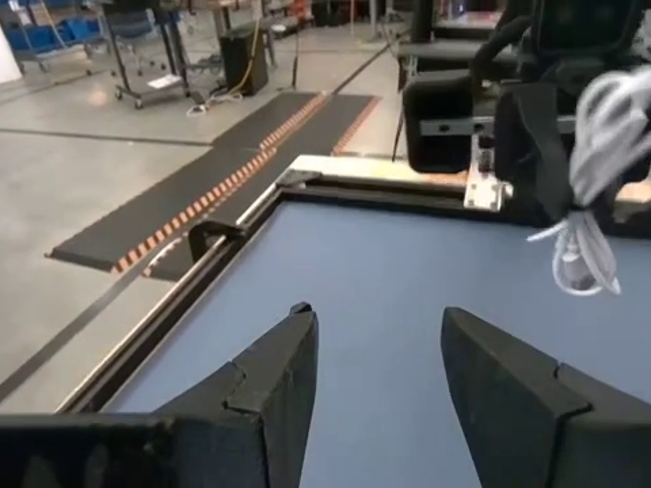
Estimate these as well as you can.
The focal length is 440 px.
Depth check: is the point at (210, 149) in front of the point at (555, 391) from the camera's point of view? No
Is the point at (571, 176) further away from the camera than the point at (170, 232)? No
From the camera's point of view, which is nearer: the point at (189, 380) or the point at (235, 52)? Going with the point at (189, 380).
